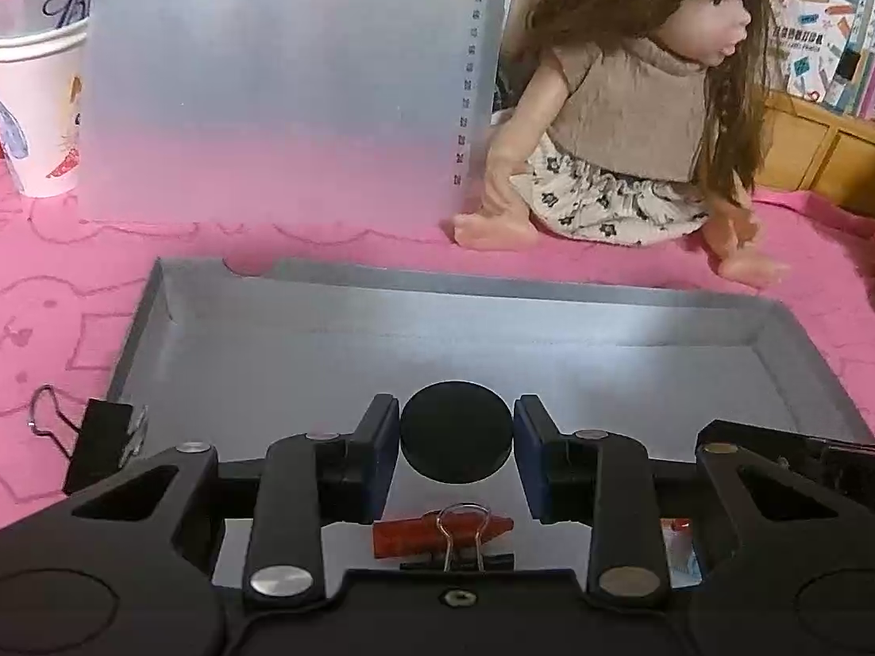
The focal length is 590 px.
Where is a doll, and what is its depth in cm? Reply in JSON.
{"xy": [632, 137], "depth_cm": 33.3}
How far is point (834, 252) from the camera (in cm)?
42.1
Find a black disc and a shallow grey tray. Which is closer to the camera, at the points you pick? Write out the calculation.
Black disc: at (456, 427), depth: about 16.0 cm
Shallow grey tray: at (235, 362), depth: about 21.4 cm
Comparison: 16.0 < 21.4
Closer: black disc
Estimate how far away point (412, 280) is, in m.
0.236
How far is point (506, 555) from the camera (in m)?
0.170
